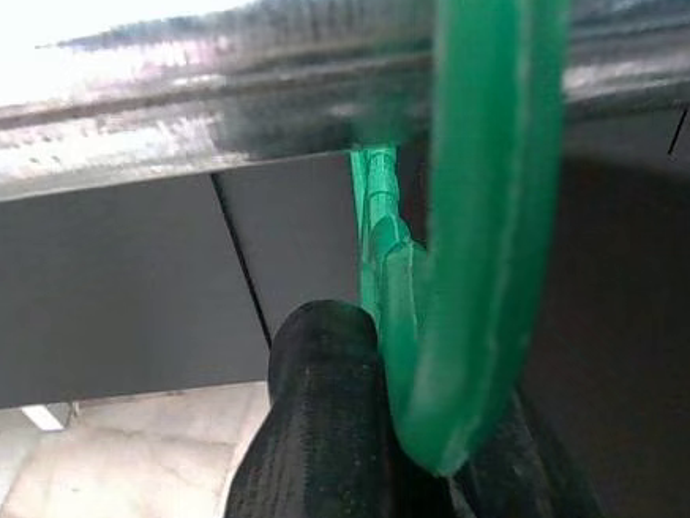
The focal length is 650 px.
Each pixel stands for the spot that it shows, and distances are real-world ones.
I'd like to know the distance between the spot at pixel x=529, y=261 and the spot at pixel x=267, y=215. around 49.4 cm
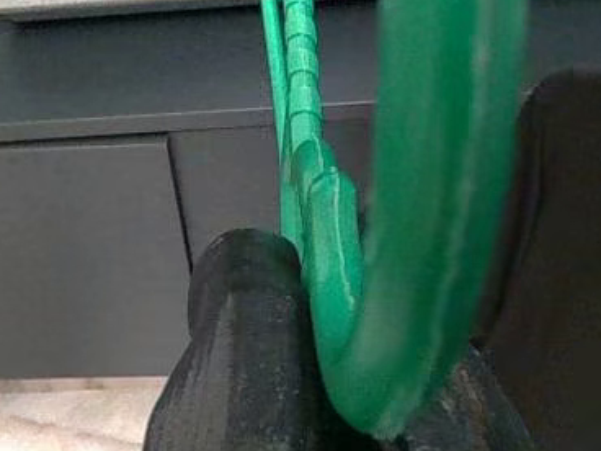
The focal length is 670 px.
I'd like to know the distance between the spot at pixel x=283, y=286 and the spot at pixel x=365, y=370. around 1.8 cm
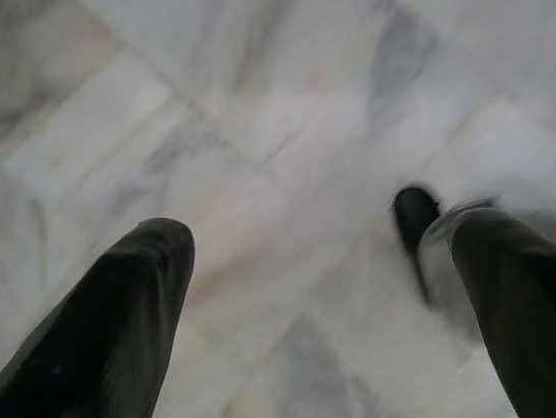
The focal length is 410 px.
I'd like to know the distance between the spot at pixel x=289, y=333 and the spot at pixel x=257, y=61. around 42.8 cm
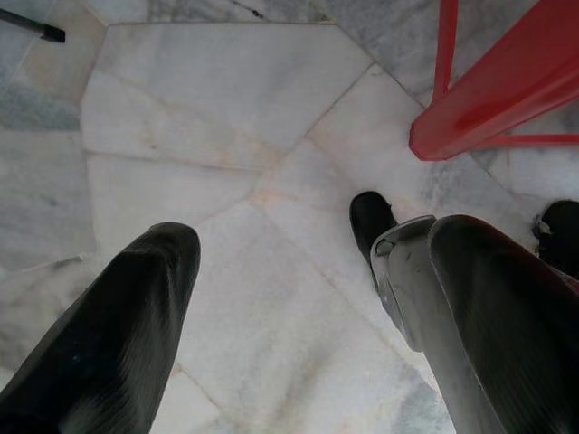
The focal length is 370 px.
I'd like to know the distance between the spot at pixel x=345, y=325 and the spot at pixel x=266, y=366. around 16.3 cm
